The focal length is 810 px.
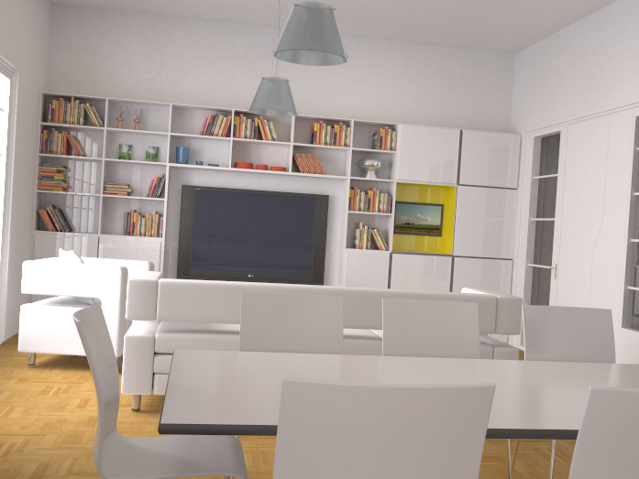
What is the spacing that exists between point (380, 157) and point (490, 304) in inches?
170

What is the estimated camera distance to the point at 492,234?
30.9ft

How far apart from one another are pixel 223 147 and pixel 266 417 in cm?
726

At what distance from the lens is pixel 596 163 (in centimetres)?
759

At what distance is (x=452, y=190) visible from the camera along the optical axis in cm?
952

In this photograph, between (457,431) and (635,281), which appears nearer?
(457,431)

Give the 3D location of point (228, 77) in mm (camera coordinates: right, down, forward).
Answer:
(-1031, -1850, 9333)

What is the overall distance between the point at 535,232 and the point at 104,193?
4836 mm

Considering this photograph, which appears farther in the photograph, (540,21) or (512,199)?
(512,199)

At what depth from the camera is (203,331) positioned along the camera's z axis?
209 inches

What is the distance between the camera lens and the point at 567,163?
822cm

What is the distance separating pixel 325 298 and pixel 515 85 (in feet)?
22.1

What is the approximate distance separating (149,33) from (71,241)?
2478mm

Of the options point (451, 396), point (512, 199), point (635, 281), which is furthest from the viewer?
point (512, 199)

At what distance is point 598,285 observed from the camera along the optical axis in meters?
7.41

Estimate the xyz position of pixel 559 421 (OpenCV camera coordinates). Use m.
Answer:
(0.70, 0.53, 2.35)

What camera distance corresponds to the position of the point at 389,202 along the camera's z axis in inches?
366

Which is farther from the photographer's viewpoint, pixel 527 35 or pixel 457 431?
pixel 527 35

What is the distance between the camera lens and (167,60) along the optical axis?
30.3 feet

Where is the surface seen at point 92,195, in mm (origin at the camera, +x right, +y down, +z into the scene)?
(-2420, -469, 8794)

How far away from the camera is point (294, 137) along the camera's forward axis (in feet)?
30.7

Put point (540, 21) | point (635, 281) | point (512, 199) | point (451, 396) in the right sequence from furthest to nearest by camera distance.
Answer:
point (512, 199) > point (540, 21) > point (635, 281) > point (451, 396)

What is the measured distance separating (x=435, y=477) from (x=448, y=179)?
25.3ft
